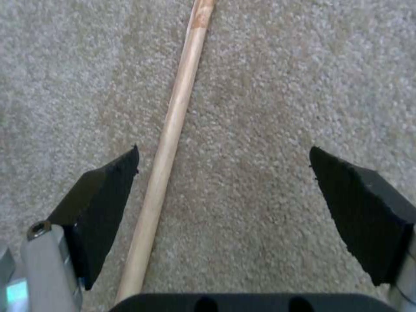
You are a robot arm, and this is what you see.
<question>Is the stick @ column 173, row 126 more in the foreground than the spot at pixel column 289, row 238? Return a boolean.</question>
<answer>false</answer>
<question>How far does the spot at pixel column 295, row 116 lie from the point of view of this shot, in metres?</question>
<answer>about 0.155 m</answer>
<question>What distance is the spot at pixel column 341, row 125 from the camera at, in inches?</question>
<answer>about 5.8 in</answer>
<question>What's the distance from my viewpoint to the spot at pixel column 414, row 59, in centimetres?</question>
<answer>about 14.1 cm</answer>
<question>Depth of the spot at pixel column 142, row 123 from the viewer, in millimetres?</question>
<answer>about 180 mm</answer>
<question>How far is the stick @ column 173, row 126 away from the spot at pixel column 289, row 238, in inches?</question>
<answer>about 4.1 in</answer>
